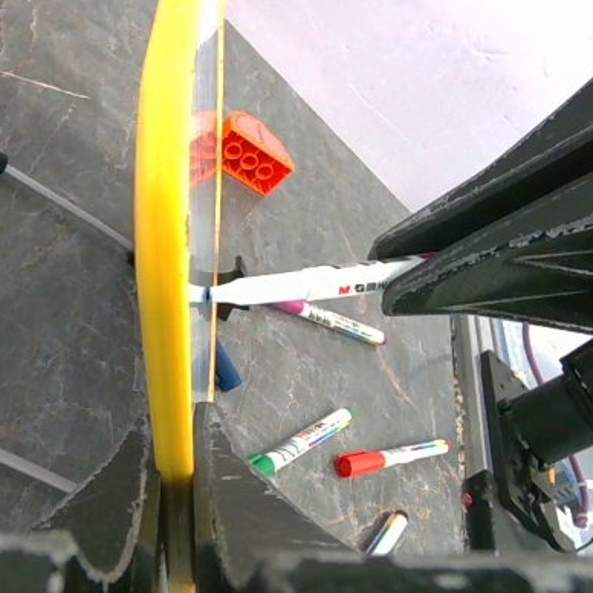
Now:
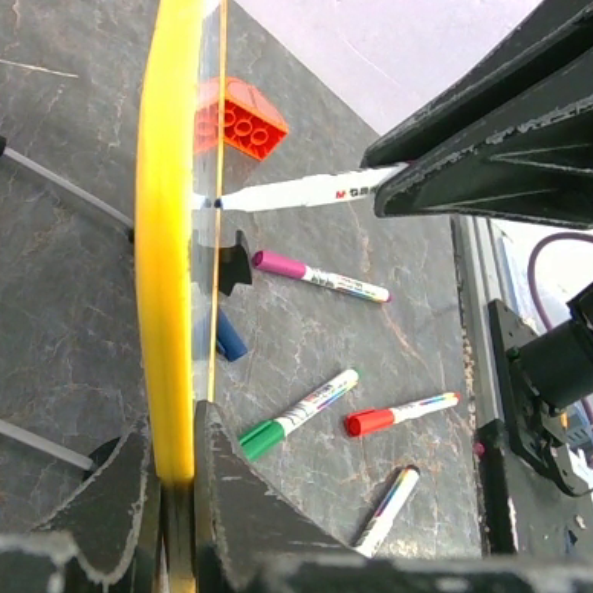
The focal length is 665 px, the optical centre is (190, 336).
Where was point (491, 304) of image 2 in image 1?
[483, 355]
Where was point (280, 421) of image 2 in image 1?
[271, 455]
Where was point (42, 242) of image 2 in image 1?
[41, 256]
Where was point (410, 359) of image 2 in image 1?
[402, 404]
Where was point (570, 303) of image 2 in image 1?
[563, 360]
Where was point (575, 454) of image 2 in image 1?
[562, 511]
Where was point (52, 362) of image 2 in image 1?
[43, 379]
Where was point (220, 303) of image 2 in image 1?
[218, 332]
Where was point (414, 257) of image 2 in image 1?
hidden
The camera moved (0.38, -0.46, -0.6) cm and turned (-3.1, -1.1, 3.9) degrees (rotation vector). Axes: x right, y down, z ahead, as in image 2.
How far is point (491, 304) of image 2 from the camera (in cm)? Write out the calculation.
Same point in image 1: (483, 355)
Lens distortion: small
Without the rotation = (483, 355) rotated by (3.1, 1.1, -3.9) degrees = (498, 298)
Shift in x = 498 - 491 = 7 px, too small to triangulate
Estimated depth ≈ 64.1 cm
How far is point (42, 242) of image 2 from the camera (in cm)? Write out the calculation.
Same point in image 1: (41, 256)
Lens distortion: small
Without the rotation = (41, 256) rotated by (3.1, 1.1, -3.9) degrees = (47, 230)
Shift in y = 230 - 242 = -12 px
Pixels from centre = 230 - 336 = -106 px
Depth = (focal length × move down - pixels from centre × move ahead) / shift = (665 × (-0.46) - (-106) × (-0.6)) / (-12) = (-305.9 - 63.6) / (-12) = -369.5 / (-12) = 30.8 cm
